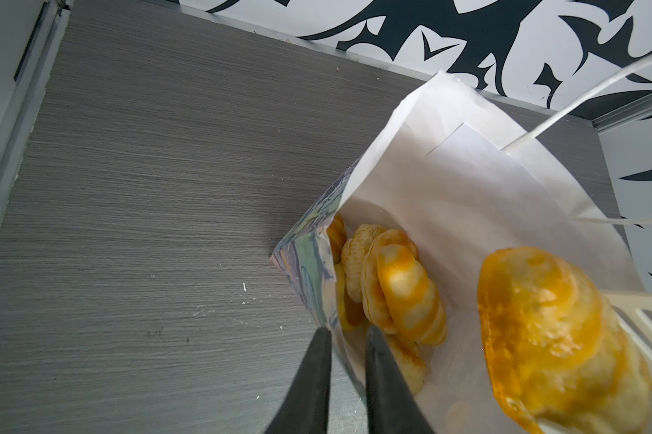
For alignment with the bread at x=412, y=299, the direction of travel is right.
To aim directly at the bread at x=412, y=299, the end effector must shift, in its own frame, down.
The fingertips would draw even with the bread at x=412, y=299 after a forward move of 3.6 in.
